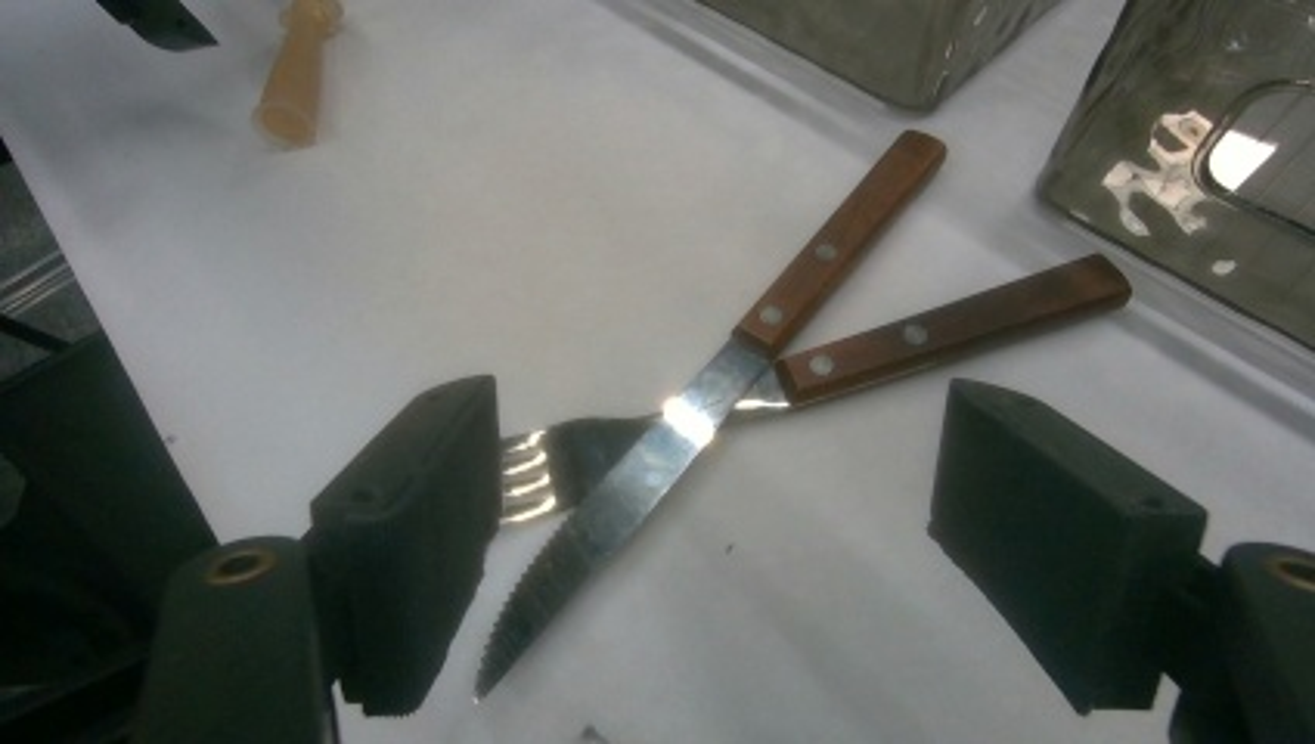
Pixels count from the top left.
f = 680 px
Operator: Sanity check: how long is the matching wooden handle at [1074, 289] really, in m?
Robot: Looks like 0.098 metres.
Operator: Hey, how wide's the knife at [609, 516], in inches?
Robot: Maybe 0.6 inches.
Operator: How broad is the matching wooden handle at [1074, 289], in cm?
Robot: I'd say 1.4 centimetres.
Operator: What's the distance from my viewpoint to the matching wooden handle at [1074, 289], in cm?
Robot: It's roughly 18.2 centimetres from the lens.
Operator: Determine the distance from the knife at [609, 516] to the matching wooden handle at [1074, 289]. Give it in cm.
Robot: I'd say 13.9 centimetres.
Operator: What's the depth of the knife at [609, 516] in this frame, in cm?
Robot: 16.6 centimetres from the camera.
